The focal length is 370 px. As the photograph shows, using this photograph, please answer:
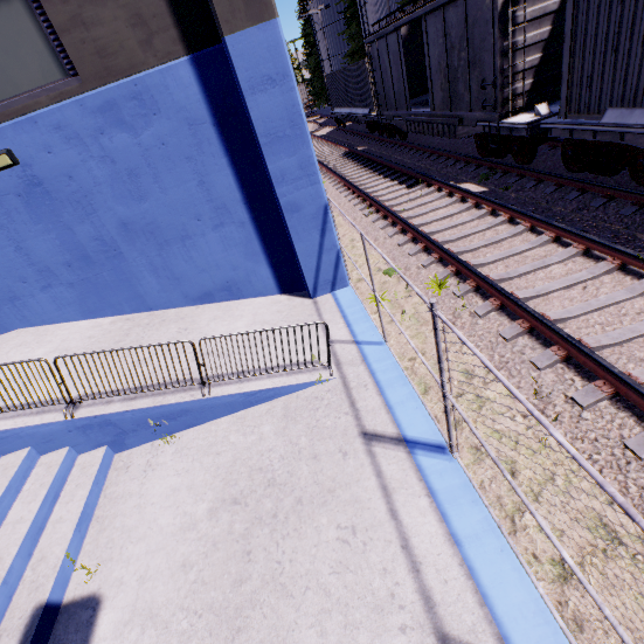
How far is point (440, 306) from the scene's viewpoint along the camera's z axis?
282 inches

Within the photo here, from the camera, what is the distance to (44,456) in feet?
19.1

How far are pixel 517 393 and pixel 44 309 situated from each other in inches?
373

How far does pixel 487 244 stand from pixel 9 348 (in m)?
10.4

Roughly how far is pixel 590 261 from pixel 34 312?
37.4ft

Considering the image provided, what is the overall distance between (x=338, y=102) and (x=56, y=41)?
2721 cm

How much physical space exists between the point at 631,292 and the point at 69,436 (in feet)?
29.6

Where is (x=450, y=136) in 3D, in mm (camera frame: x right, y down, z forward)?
(4779, -6919, 14459)

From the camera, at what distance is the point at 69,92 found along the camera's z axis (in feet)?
21.5

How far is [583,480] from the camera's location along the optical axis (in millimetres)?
3906

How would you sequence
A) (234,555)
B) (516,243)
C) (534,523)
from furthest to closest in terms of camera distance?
(516,243)
(234,555)
(534,523)

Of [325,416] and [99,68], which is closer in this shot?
[325,416]

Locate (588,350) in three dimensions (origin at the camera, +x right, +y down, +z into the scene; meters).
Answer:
(3.36, 0.36, 4.83)

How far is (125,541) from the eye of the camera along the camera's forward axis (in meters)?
4.66

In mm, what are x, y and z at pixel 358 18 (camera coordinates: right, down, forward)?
(3623, -31034, 39758)

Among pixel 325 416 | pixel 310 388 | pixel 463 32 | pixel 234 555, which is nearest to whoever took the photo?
pixel 234 555

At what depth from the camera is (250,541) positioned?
423cm

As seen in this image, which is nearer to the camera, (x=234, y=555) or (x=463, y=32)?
(x=234, y=555)

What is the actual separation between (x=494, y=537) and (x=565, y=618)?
744 mm

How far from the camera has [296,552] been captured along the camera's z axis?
399 cm

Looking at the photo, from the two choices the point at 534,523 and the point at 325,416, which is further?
the point at 325,416

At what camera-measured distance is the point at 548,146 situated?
12.7 meters

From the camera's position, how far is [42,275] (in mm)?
7861
